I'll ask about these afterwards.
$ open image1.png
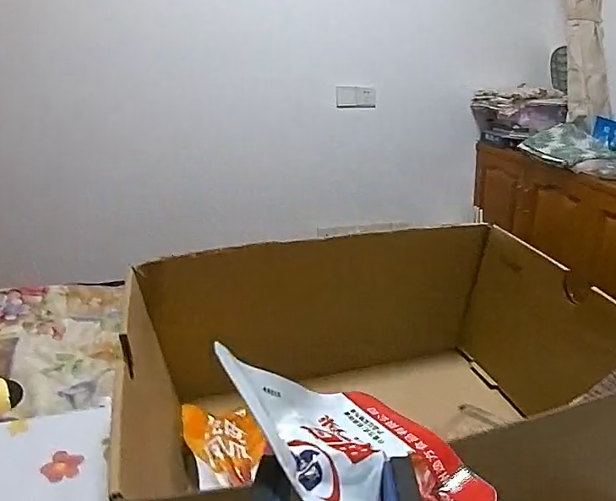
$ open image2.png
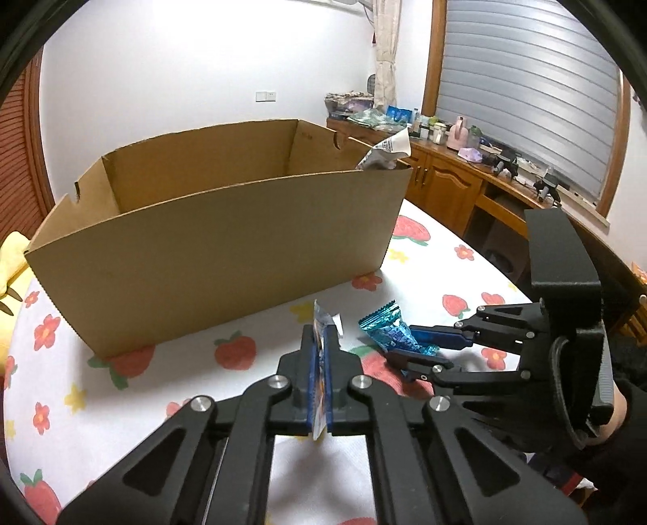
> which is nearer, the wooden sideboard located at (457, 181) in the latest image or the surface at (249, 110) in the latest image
The wooden sideboard located at (457, 181) in the latest image.
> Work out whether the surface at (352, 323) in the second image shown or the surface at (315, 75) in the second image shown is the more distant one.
The surface at (315, 75) in the second image shown.
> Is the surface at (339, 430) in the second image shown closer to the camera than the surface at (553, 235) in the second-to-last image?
Yes.
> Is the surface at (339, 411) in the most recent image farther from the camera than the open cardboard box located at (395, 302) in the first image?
No.
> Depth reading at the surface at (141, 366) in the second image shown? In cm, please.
15 cm.
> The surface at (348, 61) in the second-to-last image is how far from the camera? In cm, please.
202 cm.
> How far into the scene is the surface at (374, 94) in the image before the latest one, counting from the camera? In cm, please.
210 cm.
